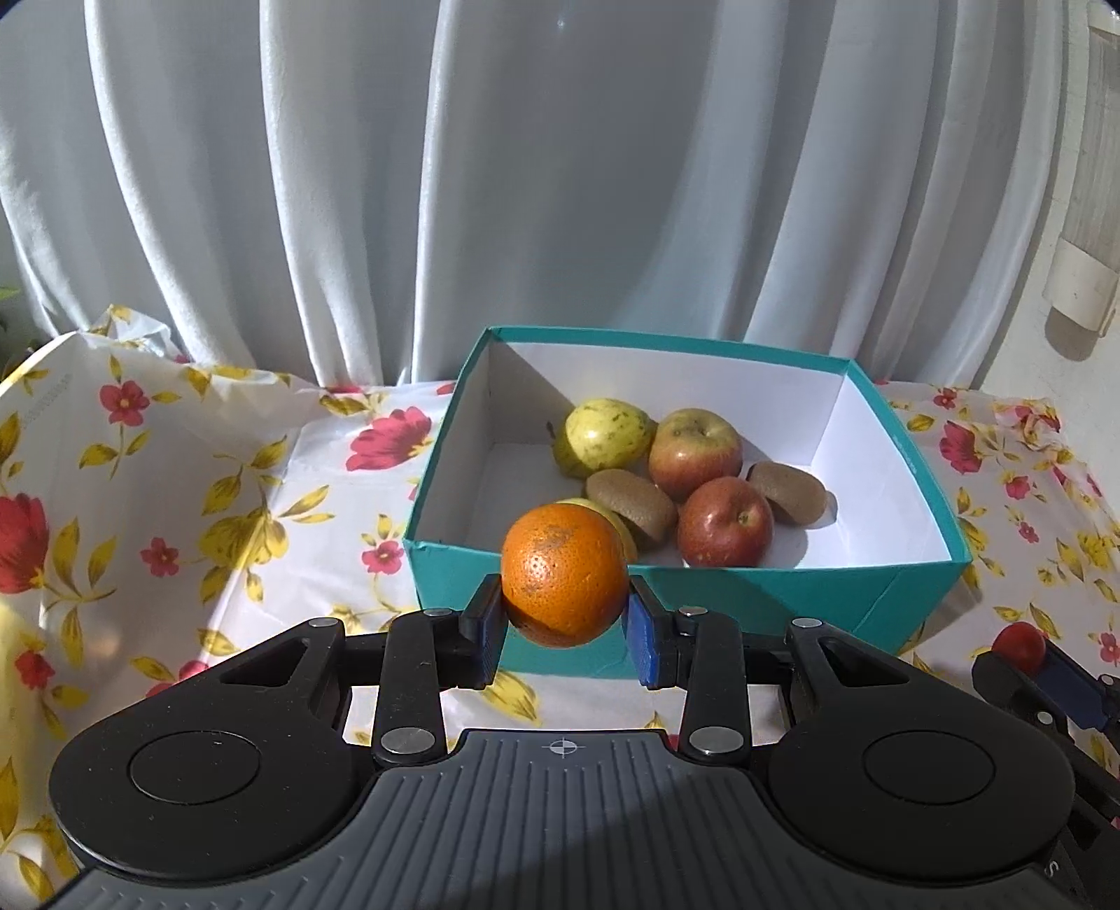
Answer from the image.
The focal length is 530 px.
- To fix the centring error on the teal box seen at [884, 579], should the camera be rotated left or right?
- Right
- If you kept only the pixel columns with index below width / 2, would the part of the teal box seen at [884, 579] still be visible?
- No
